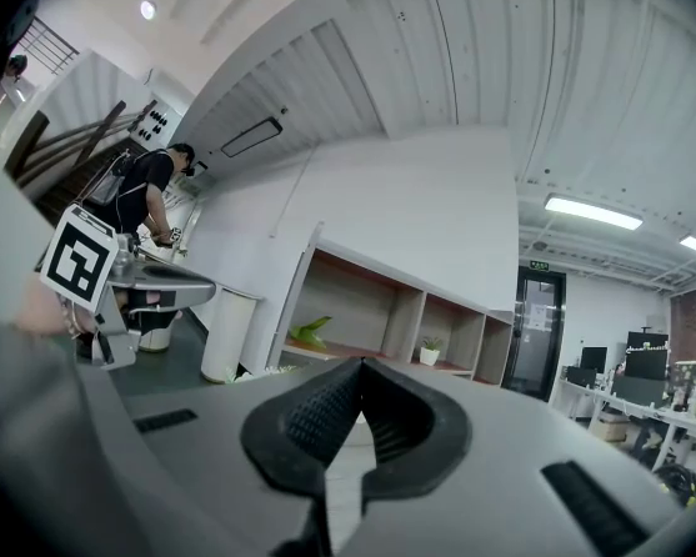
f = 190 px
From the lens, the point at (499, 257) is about 0.8 metres away.
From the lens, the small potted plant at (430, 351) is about 0.5 metres away.
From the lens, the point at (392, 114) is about 1.2 metres away.
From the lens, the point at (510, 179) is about 0.9 metres away.
